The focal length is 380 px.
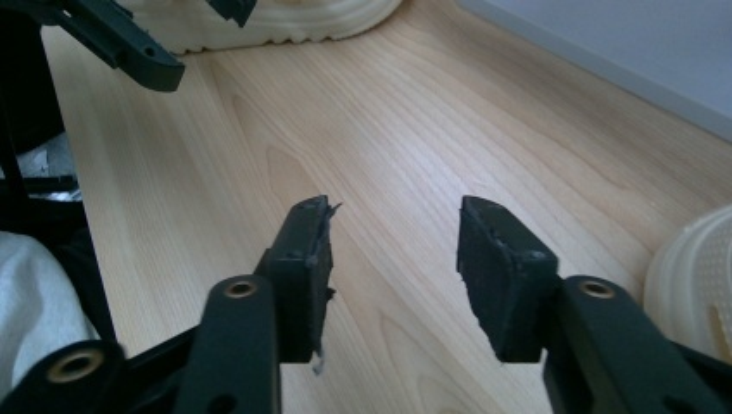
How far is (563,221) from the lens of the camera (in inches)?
6.97

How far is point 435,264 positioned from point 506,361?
103mm

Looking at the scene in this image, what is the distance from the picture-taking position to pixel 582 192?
18.1 cm

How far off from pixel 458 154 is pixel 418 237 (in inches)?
2.07

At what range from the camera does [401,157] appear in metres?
0.213

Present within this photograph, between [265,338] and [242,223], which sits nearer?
[265,338]

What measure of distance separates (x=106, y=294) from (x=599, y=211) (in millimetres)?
270

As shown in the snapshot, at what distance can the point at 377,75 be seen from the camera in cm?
24.4

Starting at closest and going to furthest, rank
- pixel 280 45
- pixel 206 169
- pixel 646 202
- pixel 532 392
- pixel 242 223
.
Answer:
1. pixel 532 392
2. pixel 646 202
3. pixel 242 223
4. pixel 206 169
5. pixel 280 45

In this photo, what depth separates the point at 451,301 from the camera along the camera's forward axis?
0.173m

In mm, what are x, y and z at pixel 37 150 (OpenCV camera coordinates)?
(-1093, -185, 1241)

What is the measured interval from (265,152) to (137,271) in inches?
4.06

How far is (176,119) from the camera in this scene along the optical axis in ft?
0.883

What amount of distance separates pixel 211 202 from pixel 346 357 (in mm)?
125

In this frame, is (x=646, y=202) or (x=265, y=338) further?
(x=646, y=202)

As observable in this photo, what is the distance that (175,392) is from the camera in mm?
61

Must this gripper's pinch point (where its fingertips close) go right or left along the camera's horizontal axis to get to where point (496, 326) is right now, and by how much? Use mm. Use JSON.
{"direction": "right", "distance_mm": 19}

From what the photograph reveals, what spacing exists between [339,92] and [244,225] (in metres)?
0.104

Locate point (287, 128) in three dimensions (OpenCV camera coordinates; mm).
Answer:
(-50, -50, 242)

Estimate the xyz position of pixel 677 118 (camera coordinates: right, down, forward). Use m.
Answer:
(0.156, -0.044, 0.186)

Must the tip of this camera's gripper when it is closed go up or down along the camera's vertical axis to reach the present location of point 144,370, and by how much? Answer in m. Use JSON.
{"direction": "down", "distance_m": 0.020}

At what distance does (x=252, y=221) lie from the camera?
21.7cm

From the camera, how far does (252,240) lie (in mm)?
211

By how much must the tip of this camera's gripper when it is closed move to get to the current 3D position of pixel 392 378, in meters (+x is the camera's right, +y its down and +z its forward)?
(0.003, 0.069, 0.052)

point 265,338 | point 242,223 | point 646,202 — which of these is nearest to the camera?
point 265,338

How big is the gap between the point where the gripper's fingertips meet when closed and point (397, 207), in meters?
0.088

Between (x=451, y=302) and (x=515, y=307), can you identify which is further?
(x=451, y=302)
